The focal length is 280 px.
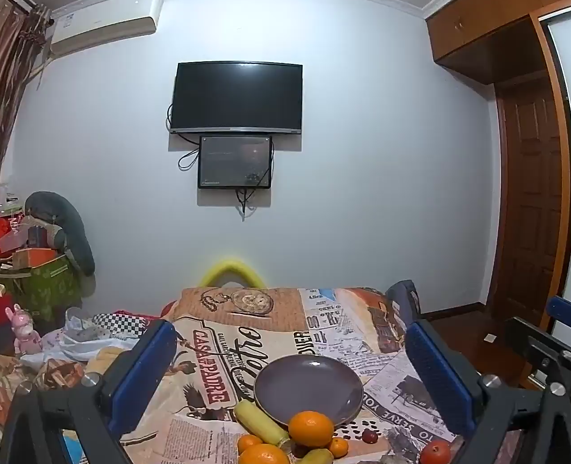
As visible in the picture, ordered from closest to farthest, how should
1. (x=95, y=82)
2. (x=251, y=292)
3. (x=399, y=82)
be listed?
(x=251, y=292)
(x=95, y=82)
(x=399, y=82)

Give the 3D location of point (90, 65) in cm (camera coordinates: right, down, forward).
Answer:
(-127.3, -109.6, 120.6)

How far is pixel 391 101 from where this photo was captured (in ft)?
5.13

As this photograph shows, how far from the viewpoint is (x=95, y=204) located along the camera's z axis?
1.34 meters

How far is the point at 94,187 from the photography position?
1.33 m

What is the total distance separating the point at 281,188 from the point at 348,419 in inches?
50.84

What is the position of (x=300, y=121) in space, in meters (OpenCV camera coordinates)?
(0.078, -0.609, 1.427)

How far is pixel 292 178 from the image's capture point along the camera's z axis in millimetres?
1530

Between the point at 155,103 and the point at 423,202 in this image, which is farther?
the point at 423,202

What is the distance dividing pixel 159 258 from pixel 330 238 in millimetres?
1006

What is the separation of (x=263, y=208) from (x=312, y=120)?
23.18 inches

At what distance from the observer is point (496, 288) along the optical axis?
174.1cm

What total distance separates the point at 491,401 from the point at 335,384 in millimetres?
458

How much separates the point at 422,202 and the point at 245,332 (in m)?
1.53

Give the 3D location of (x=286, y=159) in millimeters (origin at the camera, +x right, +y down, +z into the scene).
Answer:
(7, -406, 1510)

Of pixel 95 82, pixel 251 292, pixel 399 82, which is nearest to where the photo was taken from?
pixel 251 292

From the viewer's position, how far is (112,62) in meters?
1.24

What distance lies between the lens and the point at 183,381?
42.1cm

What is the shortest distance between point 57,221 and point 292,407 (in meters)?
1.55

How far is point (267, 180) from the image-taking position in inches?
56.29

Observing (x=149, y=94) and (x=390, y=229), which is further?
(x=390, y=229)

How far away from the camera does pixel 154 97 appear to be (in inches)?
52.38

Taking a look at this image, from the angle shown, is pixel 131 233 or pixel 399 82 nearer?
pixel 131 233
